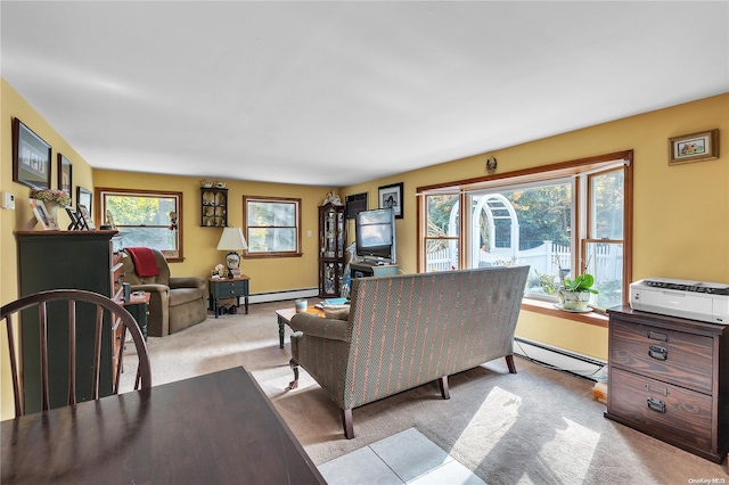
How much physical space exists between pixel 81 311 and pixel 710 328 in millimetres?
3689

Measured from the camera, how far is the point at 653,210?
8.35 ft

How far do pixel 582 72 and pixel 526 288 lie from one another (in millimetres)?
2314

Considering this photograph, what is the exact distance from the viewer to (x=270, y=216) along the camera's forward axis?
6.21m

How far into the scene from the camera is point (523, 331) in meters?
3.49

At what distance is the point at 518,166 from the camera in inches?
138

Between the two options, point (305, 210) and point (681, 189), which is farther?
point (305, 210)

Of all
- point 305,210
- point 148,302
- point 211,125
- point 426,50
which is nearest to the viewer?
point 426,50

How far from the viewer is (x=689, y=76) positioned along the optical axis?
78.1 inches

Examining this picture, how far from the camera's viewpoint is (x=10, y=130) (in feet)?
6.75

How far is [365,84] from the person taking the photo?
211 centimetres

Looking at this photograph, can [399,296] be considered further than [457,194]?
No

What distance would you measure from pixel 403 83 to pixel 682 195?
6.93 ft

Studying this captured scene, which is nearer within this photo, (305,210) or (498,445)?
(498,445)

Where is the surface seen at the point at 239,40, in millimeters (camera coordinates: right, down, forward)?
(-594, -963, 1625)

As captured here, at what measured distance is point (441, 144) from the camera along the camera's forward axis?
347 centimetres

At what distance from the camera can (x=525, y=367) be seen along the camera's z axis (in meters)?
3.19

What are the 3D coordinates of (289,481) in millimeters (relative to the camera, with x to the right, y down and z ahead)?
(-135, 432, 617)

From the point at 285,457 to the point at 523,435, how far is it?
1.98 meters

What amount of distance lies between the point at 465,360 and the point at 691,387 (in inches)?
52.1

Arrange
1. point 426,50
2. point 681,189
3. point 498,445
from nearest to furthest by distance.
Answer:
point 426,50, point 498,445, point 681,189

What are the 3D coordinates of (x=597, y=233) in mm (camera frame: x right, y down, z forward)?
(2071, -76, 3033)

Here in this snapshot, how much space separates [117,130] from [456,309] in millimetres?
3230
